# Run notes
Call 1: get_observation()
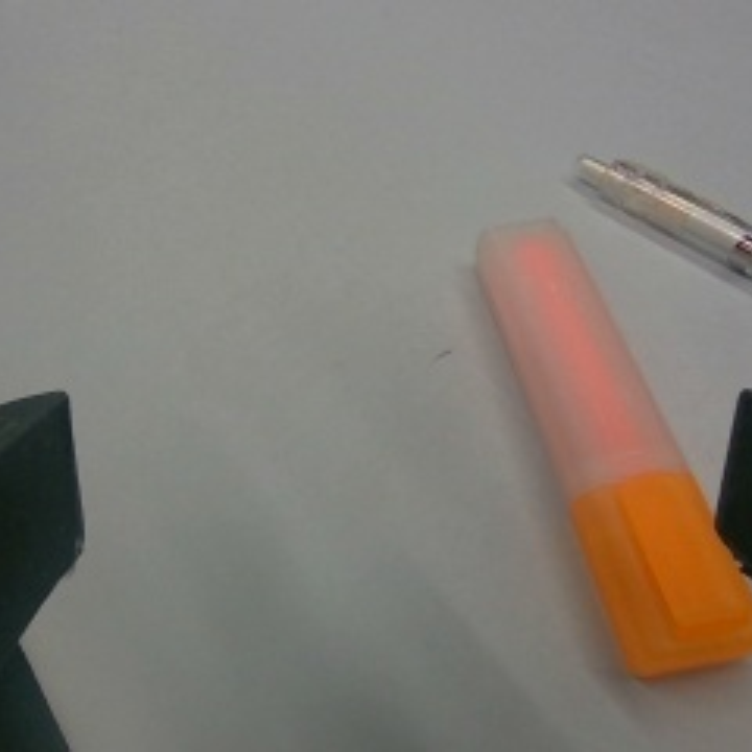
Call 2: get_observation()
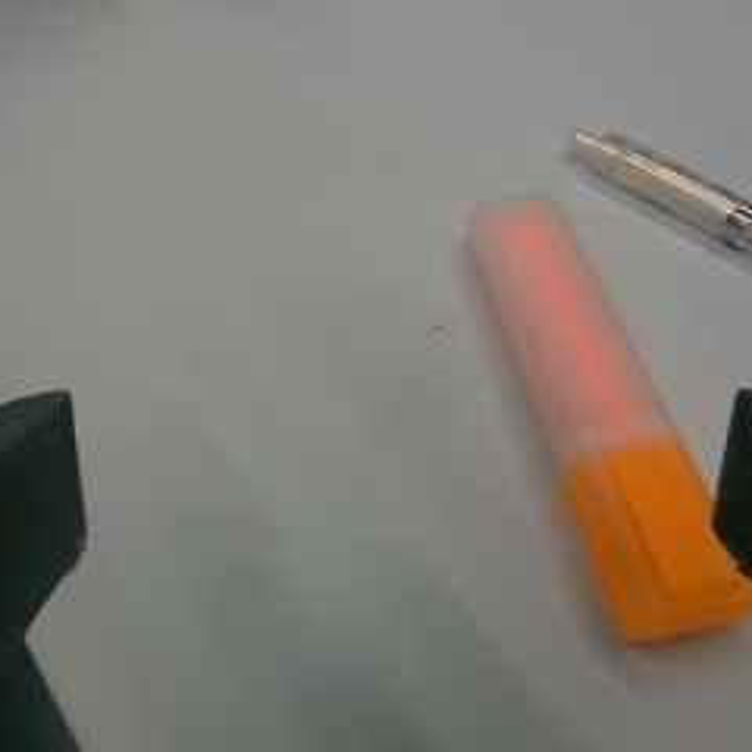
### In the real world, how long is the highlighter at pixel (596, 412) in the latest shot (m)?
0.114m

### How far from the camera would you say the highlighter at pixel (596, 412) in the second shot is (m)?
0.151m

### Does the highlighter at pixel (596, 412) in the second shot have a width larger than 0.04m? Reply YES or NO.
NO

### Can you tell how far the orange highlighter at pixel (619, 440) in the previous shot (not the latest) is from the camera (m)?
0.150m

